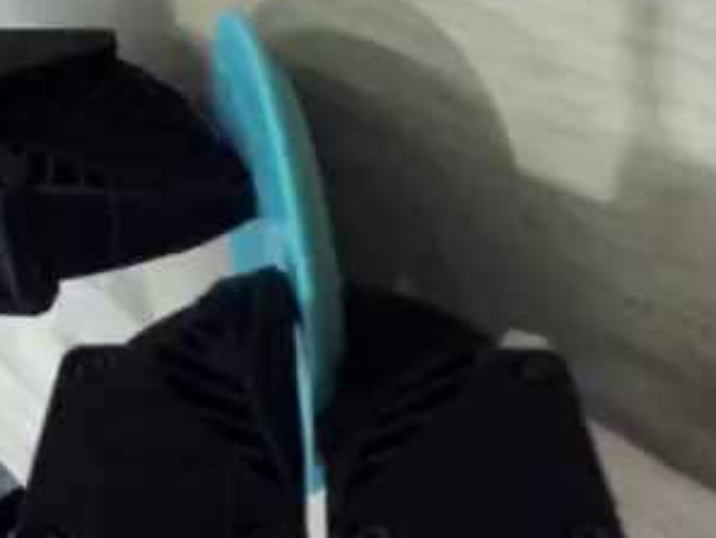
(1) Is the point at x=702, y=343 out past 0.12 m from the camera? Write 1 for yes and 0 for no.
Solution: 1
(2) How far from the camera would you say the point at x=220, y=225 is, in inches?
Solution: about 9.1 in
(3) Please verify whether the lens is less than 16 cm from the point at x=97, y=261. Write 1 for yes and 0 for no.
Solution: 0
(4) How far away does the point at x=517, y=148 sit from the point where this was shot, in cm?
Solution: about 18.4 cm
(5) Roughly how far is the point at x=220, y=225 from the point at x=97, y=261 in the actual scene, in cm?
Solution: about 3.3 cm
